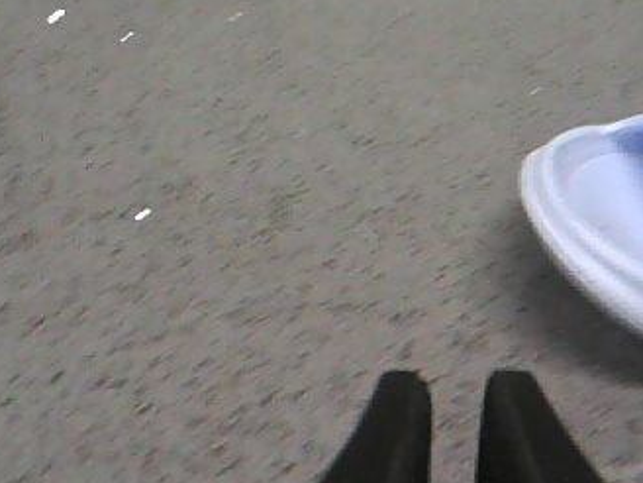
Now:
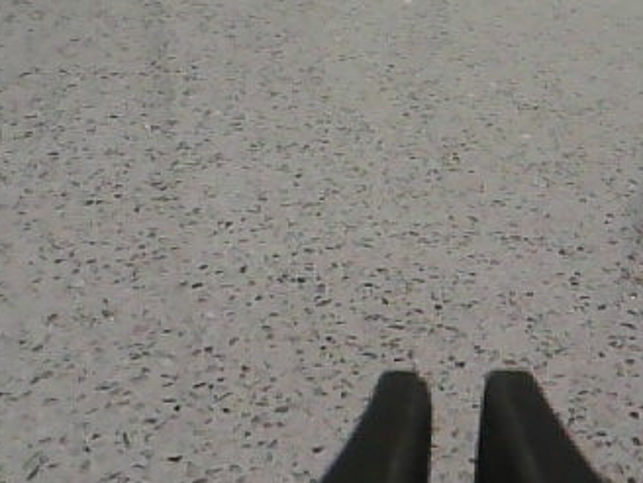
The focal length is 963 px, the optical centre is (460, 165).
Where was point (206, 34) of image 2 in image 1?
[10, 76]
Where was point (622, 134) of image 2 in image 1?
[457, 167]
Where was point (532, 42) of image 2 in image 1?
[366, 58]
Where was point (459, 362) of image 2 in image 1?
[286, 472]
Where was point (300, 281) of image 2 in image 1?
[116, 391]
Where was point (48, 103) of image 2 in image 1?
out of view
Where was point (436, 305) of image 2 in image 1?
[262, 403]
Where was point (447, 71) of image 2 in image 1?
[277, 103]
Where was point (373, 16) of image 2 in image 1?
[197, 38]
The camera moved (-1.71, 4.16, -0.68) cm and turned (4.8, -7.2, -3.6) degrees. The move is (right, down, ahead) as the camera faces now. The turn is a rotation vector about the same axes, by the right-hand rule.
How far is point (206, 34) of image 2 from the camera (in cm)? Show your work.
Same point in image 1: (10, 76)
Lens distortion: small
With the camera's turn undone = (10, 76) rotated by (-4.8, 7.2, 3.6) degrees = (155, 136)
Shift in y = 136 − 34 = 102 px
Pixels from centre = 136 − 165 = -29 px
Depth = (focal length × move down − pixels from centre × move ahead) / shift = (963 × 4.16 − (-29) × (-0.68)) / 102 = (4006.08 − 19.72) / 102 = 3986.36 / 102 = 39.1 cm
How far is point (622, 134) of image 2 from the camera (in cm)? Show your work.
Same point in image 1: (457, 167)
Lens distortion: small
With the camera's turn undone = (457, 167) rotated by (-4.8, 7.2, 3.6) degrees = (576, 252)
Shift in y = 252 − 134 = 118 px
Pixels from centre = 252 − 165 = 87 px
Depth = (focal length × move down − pixels from centre × move ahead) / shift = (963 × 4.16 − 87 × (-0.68)) / 118 = (4006.08 − (-59.16)) / 118 = 4065.24 / 118 = 34.5 cm
